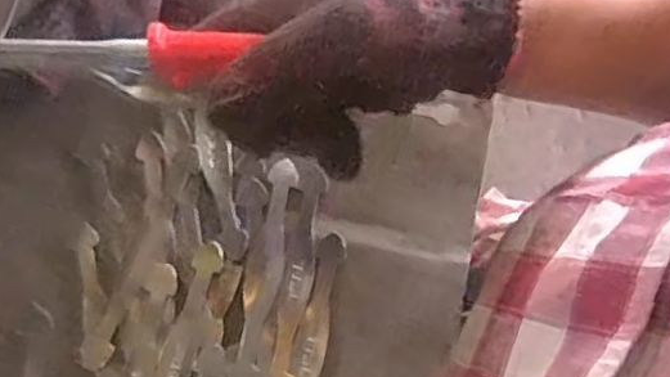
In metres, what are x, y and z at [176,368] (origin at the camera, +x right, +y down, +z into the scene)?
(-0.091, 0.104, 0.422)

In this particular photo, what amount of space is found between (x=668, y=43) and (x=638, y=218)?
147 millimetres

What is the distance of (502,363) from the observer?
307 millimetres

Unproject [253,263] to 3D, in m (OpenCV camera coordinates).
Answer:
(-0.049, 0.045, 0.452)

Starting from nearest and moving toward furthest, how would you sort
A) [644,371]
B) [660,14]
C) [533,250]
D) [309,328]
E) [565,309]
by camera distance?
[644,371] < [565,309] < [533,250] < [660,14] < [309,328]

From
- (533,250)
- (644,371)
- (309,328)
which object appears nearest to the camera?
(644,371)

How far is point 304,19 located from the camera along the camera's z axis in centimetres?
32.4

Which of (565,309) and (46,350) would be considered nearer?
(565,309)

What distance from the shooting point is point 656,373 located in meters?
0.254

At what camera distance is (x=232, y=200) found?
1.528ft

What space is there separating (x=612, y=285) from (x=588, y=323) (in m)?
0.016

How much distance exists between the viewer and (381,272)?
45.6 cm

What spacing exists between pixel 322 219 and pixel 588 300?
0.213 metres

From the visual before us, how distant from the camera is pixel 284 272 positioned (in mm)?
452

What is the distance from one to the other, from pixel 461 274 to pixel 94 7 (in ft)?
0.909

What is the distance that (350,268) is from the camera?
0.457 metres

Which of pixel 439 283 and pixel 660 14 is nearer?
pixel 660 14

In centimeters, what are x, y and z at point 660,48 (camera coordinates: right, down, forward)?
(16.2, -6.9, 39.5)

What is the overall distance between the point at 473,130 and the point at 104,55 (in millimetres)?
244

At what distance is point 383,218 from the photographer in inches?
18.62

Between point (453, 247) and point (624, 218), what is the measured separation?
0.576 feet

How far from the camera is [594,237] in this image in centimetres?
29.8

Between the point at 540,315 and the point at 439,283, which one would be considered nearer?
the point at 540,315
